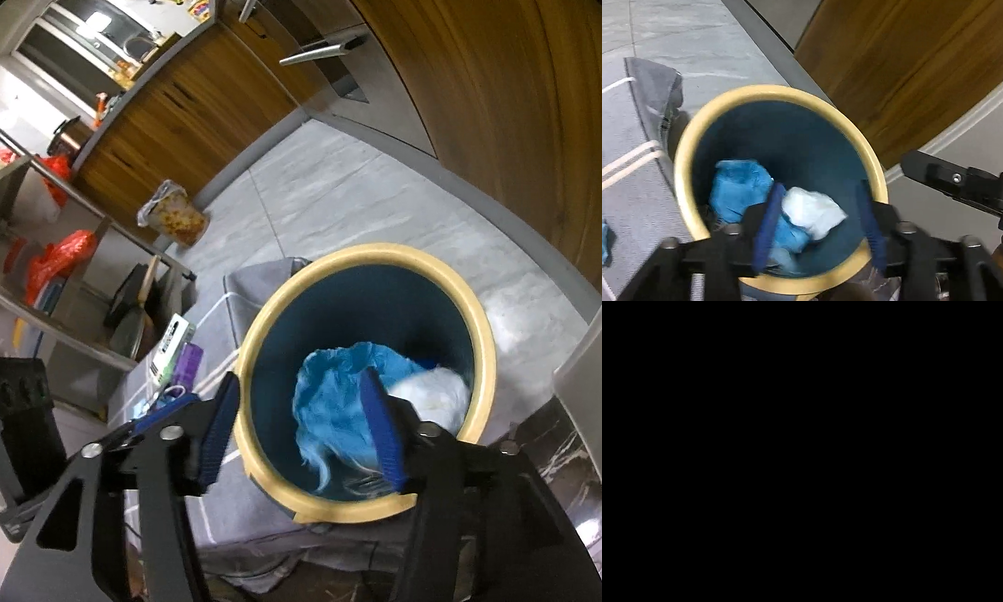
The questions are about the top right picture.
the crumpled white wad seen at x=813, y=212 depth:
33.1 centimetres
the crumpled white wad seen at x=813, y=212 span across:
9.2 centimetres
